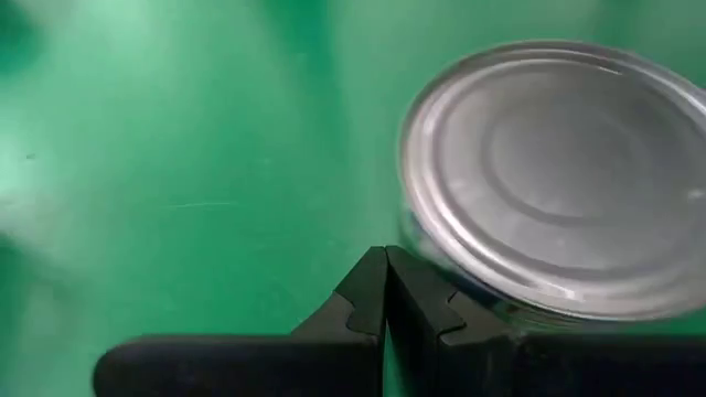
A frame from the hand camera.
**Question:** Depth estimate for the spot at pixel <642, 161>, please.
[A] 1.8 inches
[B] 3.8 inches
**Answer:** B

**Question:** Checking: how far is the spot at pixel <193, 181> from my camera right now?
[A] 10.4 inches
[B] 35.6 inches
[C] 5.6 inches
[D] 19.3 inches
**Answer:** C

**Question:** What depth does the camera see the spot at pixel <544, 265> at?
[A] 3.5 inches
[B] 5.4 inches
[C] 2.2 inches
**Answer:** A

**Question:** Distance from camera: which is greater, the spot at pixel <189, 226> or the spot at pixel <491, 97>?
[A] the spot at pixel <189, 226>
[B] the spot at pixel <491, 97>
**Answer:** A

